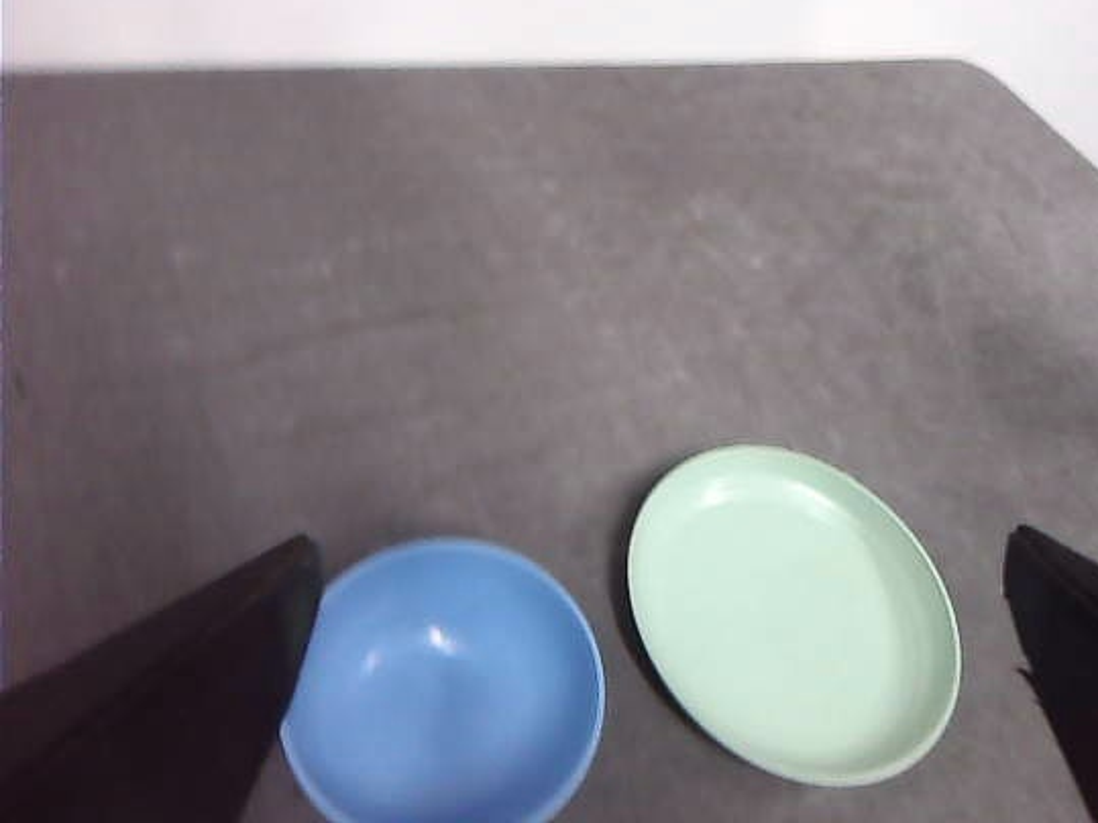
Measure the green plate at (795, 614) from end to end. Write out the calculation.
Actual size ≈ 19.9 cm
Edge pixels: (660, 482), (927, 750)
Size in pixels = √((927 - 660)² + (750 - 482)²) = 378 px
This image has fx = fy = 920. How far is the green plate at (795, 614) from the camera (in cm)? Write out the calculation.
Distance from the camera = focal length · actual size / size in pixels = 920 · 19.9 / 378 = 48.4 cm
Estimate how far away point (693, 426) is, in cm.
61.7
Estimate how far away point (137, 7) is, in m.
0.638
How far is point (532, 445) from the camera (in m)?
0.563
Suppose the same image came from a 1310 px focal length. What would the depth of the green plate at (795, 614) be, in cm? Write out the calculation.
Distance from the camera = focal length · actual size / size in pixels = 1310 · 19.9 / 378 = 69.0 cm
